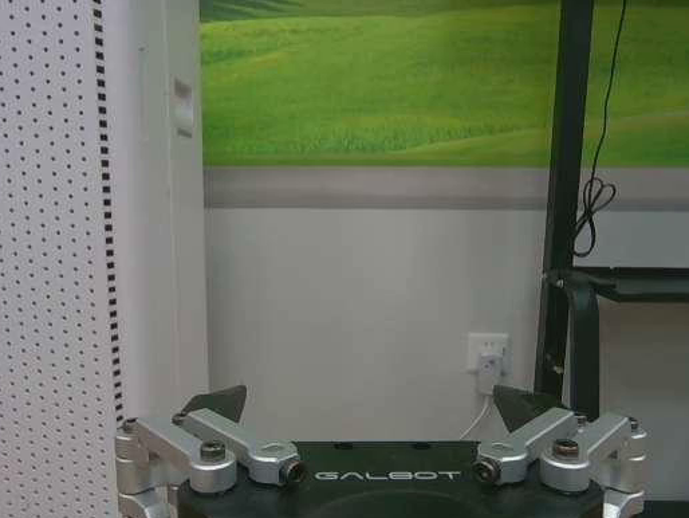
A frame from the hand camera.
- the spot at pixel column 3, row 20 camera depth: 55.0 centimeters.
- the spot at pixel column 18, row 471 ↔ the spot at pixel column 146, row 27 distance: 54.3 centimeters.
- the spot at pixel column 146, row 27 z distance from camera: 60.8 centimeters.
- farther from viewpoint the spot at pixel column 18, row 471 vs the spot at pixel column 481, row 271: The spot at pixel column 481, row 271.
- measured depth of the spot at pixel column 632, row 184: 103.9 centimeters.
